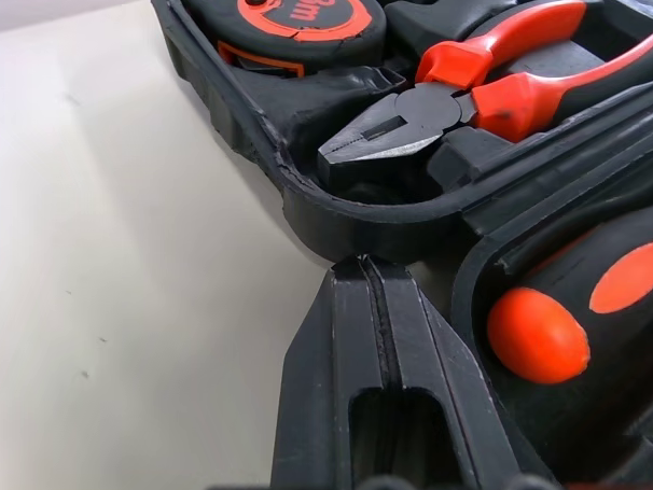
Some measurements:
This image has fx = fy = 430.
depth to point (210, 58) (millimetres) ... 119
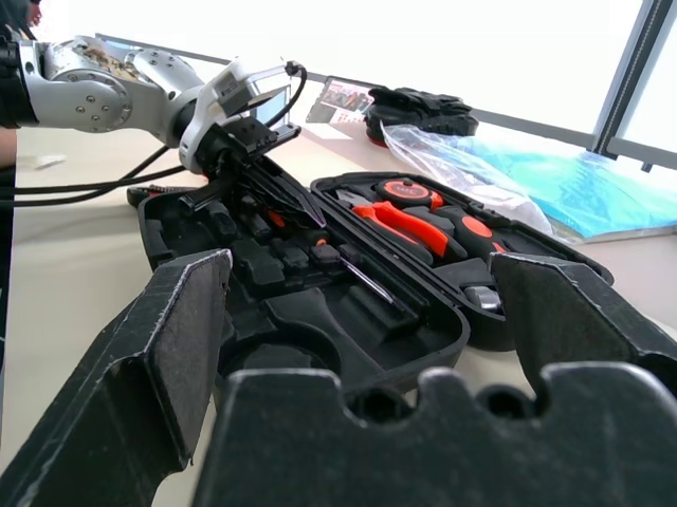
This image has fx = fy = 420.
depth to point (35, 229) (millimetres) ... 319
